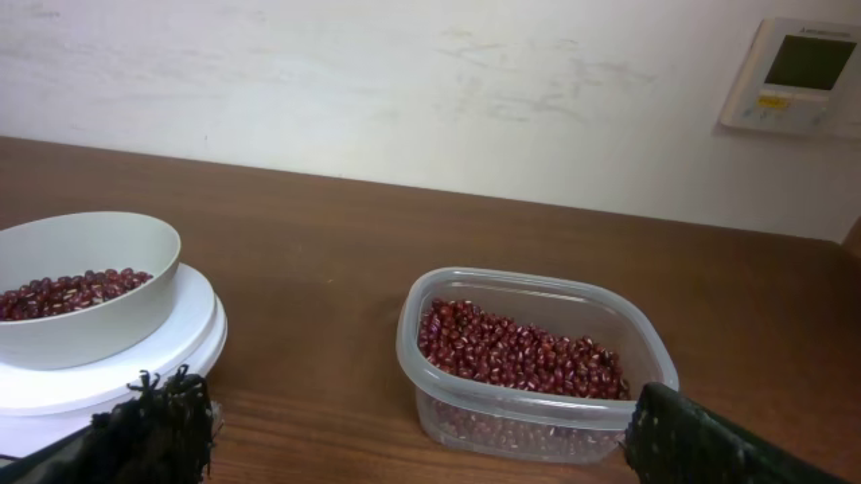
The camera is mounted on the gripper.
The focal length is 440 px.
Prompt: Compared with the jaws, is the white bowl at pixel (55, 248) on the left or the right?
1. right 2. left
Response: 2

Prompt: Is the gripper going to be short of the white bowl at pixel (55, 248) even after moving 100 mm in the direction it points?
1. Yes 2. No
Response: 1

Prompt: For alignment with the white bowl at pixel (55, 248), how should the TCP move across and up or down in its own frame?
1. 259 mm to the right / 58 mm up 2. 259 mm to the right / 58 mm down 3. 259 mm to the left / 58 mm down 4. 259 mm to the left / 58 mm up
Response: 3

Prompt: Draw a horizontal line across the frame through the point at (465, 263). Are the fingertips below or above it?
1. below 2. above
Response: 1

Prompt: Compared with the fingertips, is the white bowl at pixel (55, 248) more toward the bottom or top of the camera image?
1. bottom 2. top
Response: 2

